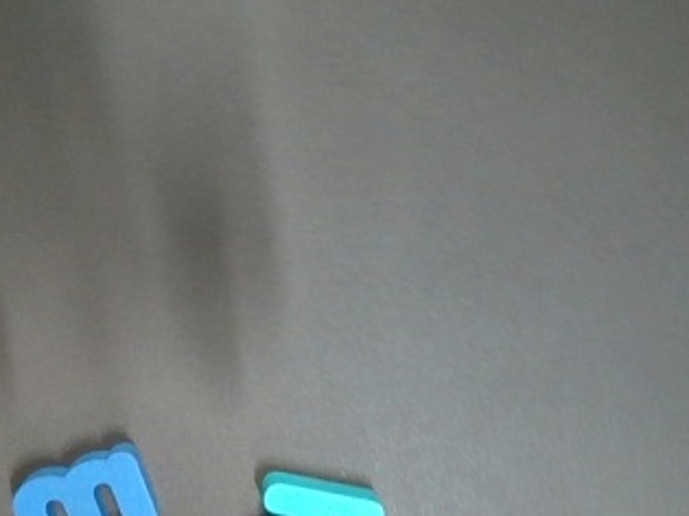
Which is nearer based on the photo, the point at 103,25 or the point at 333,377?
the point at 103,25

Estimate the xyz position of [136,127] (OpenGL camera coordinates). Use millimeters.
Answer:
(-54, 34, -217)

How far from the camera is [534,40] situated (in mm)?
231

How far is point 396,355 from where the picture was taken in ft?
0.77

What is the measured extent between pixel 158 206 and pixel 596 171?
11.8 centimetres

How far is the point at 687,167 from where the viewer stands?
0.796ft

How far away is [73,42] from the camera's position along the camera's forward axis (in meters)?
0.21

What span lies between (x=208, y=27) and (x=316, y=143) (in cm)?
4.0

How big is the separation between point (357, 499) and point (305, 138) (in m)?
0.10

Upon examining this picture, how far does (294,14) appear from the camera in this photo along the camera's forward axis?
22.0 cm

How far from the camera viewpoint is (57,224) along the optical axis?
0.22m

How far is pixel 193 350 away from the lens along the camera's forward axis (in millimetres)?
226

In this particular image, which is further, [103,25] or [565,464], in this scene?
[565,464]

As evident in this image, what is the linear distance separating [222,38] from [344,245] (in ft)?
0.21

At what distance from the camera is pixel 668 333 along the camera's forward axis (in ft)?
0.81

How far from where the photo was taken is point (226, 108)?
220 millimetres

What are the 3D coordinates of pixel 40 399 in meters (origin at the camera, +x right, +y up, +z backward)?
(-0.082, -0.038, -0.220)

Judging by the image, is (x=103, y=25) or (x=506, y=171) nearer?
(x=103, y=25)

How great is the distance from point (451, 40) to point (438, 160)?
0.102 feet

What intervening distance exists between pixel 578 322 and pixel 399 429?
0.06 m

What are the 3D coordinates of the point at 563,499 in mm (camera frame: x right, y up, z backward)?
(63, -70, -249)
